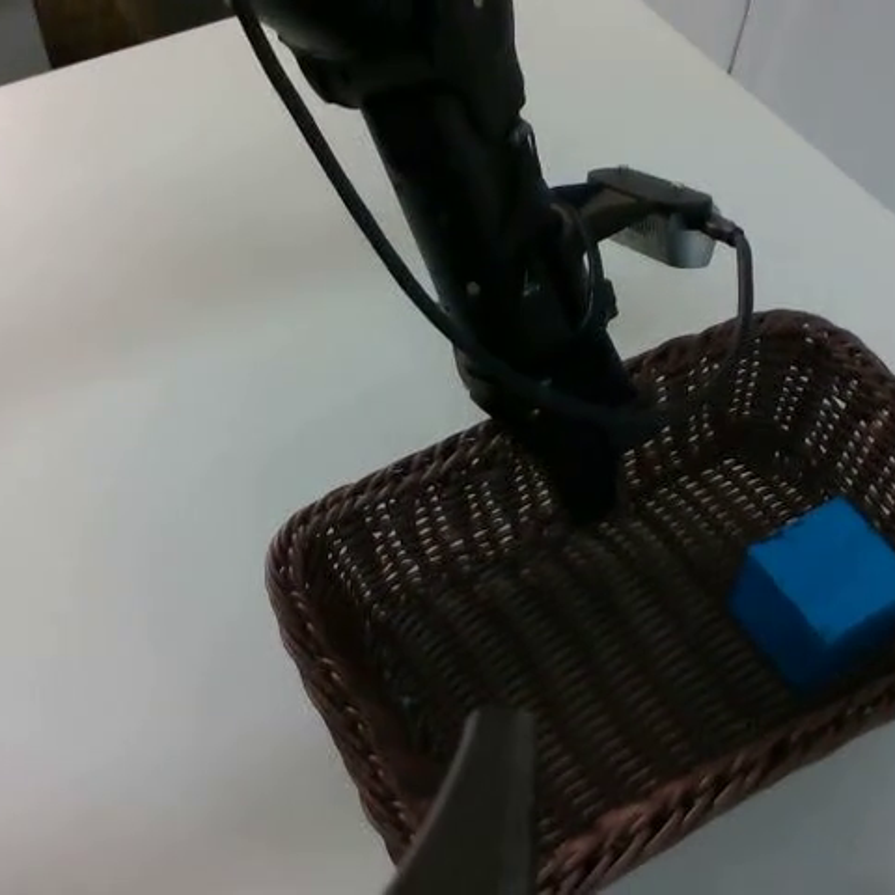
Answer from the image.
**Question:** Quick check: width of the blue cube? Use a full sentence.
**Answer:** The width of the blue cube is 7.2 centimetres.

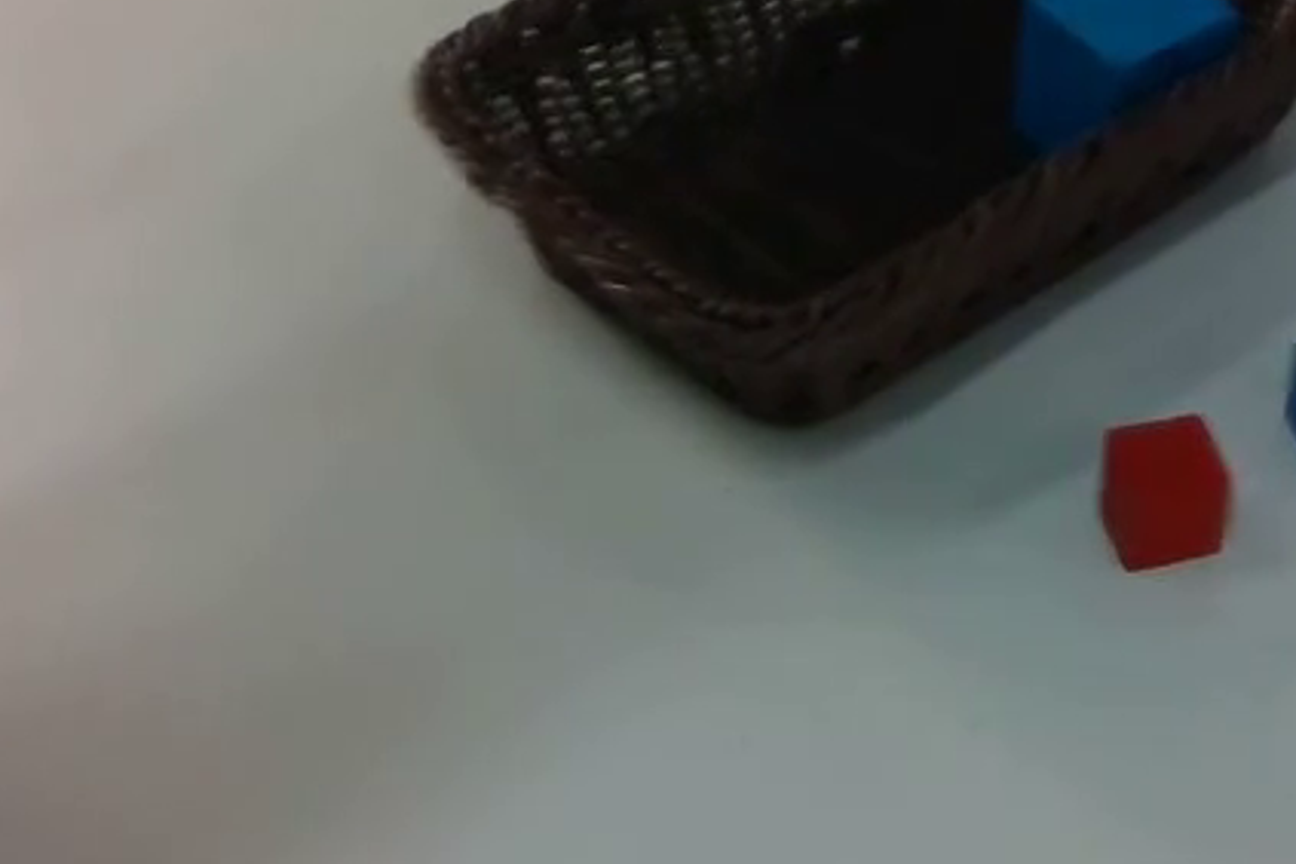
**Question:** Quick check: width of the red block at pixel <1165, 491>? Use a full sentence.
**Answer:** The width of the red block at pixel <1165, 491> is 3.6 centimetres.

